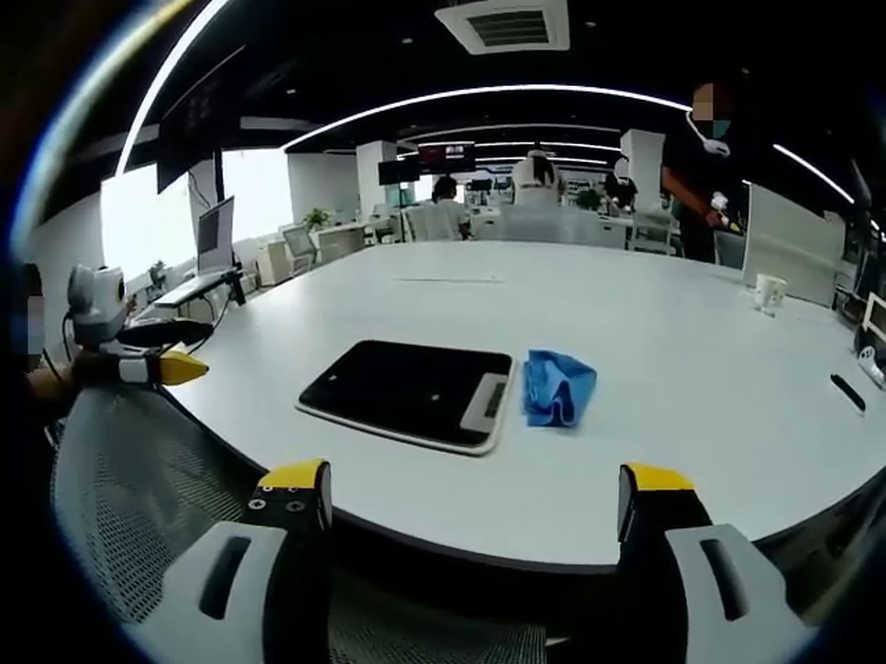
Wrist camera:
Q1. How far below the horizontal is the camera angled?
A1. 26 degrees

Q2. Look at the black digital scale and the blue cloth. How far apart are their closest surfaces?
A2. 1.6 cm

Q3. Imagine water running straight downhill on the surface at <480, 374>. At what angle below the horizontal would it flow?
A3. 1 degree

